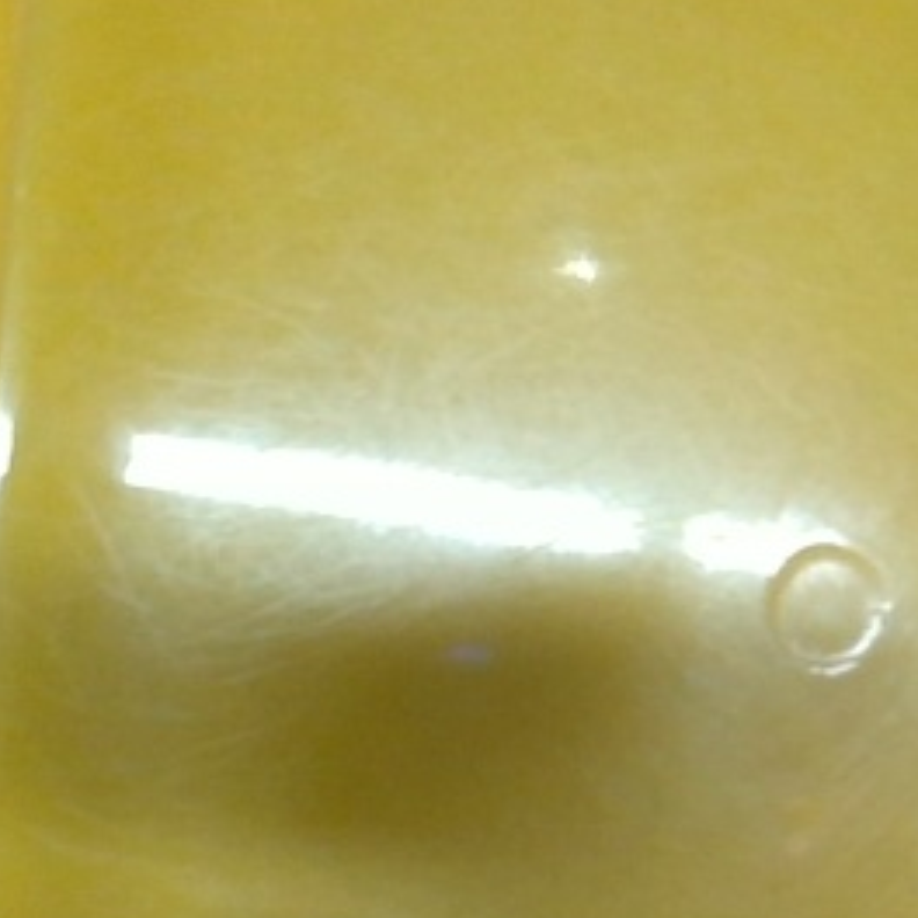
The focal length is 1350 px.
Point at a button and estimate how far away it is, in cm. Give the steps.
Location: (829, 610)
Endpoints: (784, 564), (871, 650)
Span in the image = √((871 - 784)² + (650 - 564)²) = 122 px
Real span ≈ 1.6 cm
Depth = focal length × real span / span in the image = 1350 × 1.6 / 122 = 17.7 cm
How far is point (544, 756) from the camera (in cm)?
17.3
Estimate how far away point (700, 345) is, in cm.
17.5
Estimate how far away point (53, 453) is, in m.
0.165
